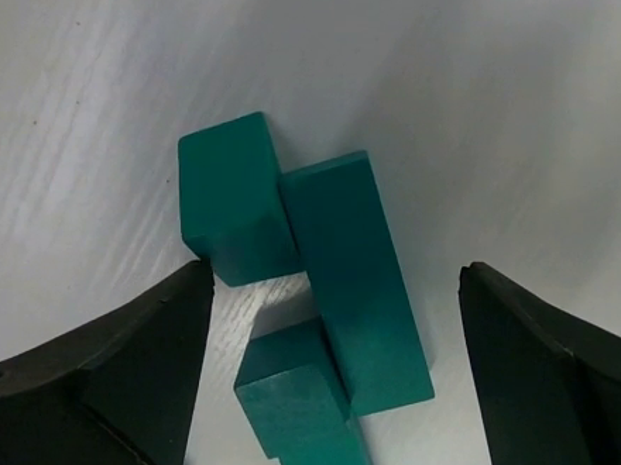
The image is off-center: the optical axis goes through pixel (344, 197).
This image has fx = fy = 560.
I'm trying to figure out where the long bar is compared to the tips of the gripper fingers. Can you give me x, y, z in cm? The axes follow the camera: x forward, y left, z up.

(0.3, -0.6, -0.1)

